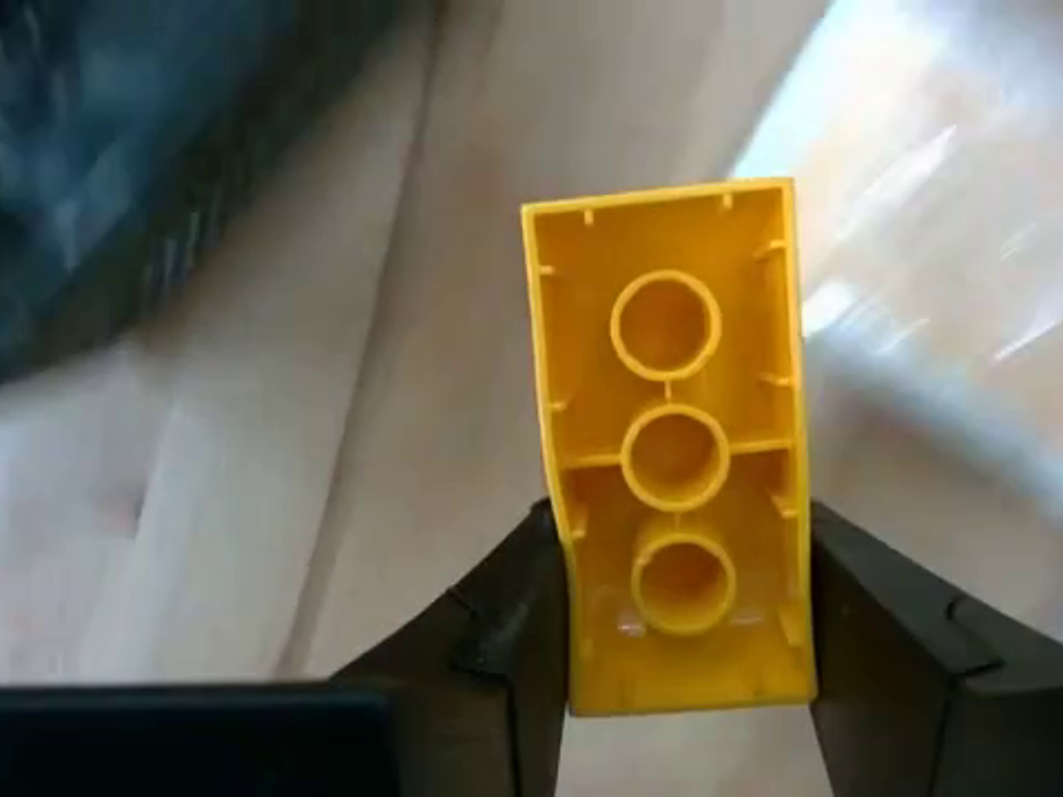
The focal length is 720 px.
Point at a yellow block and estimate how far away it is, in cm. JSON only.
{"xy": [663, 266], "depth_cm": 8.8}
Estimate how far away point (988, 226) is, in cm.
12.7
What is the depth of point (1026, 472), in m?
0.130
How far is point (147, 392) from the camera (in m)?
0.151
